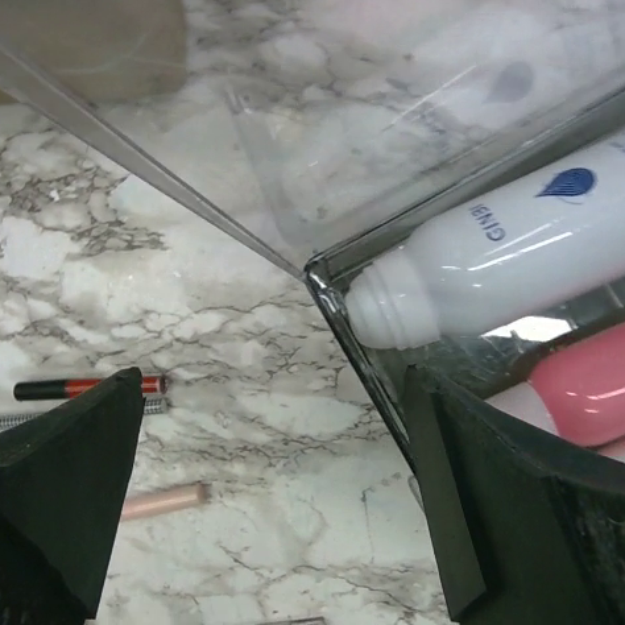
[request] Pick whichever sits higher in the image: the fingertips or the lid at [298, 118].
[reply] The lid at [298, 118]
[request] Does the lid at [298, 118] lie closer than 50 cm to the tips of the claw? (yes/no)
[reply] Yes
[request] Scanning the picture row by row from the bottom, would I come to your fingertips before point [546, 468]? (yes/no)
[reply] No
